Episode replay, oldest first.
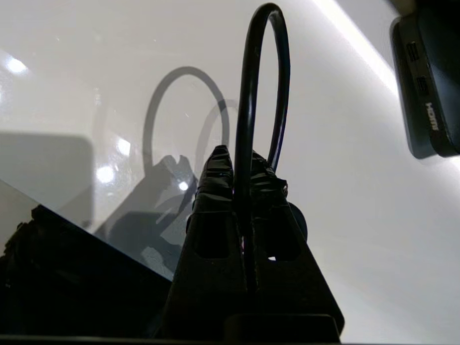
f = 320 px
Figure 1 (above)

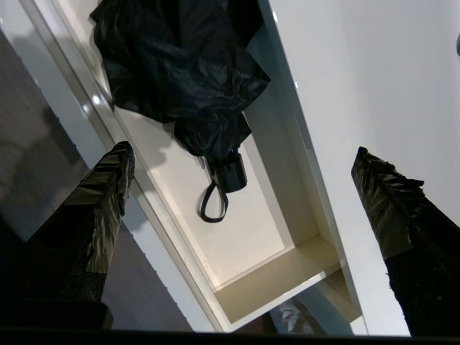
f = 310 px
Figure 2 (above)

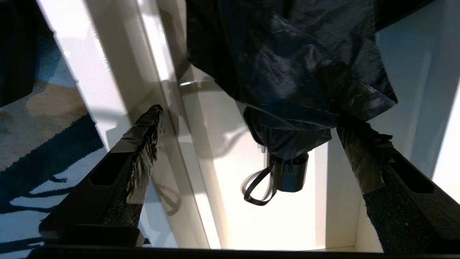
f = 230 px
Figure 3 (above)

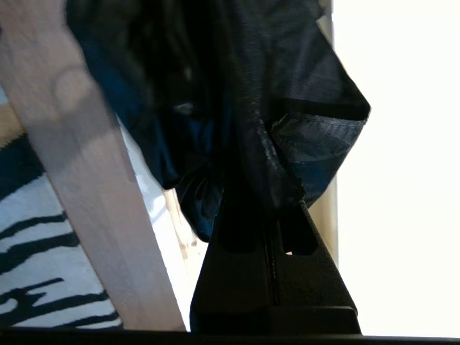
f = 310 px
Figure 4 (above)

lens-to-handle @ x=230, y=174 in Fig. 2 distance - 35.4 cm
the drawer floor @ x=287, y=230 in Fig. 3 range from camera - 32.2 cm
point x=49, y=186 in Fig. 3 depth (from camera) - 63.1 cm
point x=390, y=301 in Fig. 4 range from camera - 36.1 cm
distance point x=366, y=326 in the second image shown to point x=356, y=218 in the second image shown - 16.4 cm
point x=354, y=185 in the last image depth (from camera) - 28.0 cm
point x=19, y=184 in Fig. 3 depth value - 62.7 cm
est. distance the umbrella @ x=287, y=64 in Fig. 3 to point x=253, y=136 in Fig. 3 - 11.7 cm
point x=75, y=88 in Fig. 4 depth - 59.7 cm
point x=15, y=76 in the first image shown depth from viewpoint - 21.4 cm
